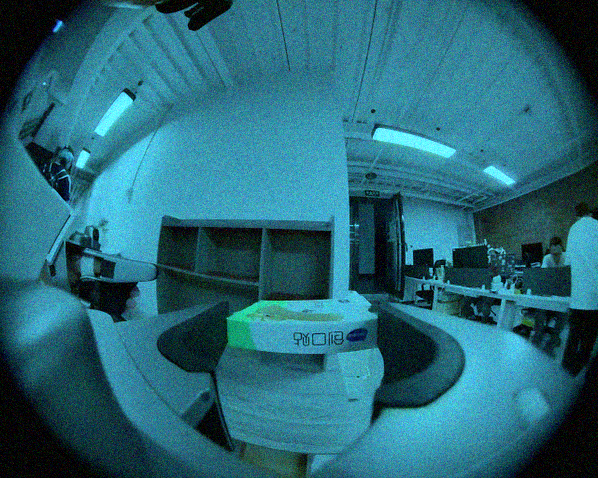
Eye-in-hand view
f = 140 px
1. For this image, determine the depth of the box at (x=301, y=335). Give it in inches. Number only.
2.7
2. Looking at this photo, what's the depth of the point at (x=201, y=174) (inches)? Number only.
28.8
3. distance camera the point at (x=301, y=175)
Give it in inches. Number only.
26.2
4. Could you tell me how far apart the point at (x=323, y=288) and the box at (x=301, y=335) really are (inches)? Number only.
21.6
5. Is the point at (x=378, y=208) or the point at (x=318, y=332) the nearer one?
point at (x=318, y=332)
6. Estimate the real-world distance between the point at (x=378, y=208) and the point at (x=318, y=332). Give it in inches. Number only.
158.8
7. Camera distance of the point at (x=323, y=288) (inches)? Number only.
23.0
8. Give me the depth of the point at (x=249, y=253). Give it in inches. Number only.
25.0
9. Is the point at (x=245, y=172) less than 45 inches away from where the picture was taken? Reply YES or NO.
YES
